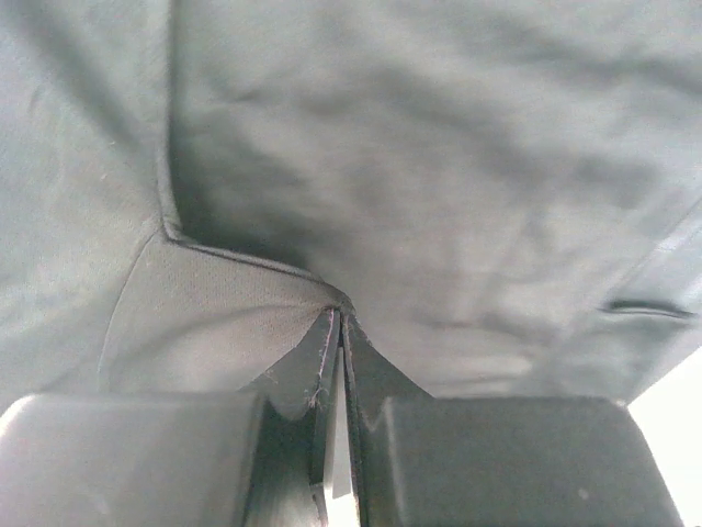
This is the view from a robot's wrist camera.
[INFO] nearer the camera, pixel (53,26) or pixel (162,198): pixel (53,26)
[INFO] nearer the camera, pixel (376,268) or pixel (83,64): pixel (83,64)
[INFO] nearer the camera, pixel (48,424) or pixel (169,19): pixel (48,424)
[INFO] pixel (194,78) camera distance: 15 cm
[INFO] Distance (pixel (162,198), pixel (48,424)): 16 cm
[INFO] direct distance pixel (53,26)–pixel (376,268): 16 cm
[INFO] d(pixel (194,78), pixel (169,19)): 2 cm
